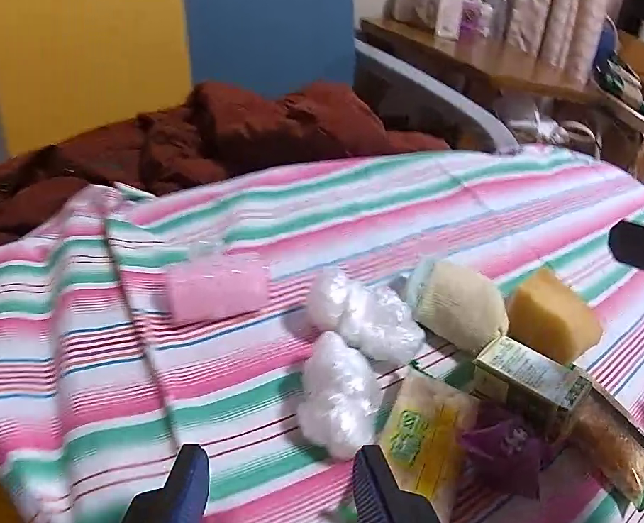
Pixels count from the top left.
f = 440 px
- pixel (216, 502) distance to camera: 185 mm
- pixel (189, 106) or pixel (32, 279) farther away: pixel (189, 106)
- Distance (pixel (536, 412), pixel (189, 106)): 715 mm
- depth to pixel (435, 187): 435 mm
- shallower of pixel (435, 487) and pixel (536, 412): pixel (435, 487)
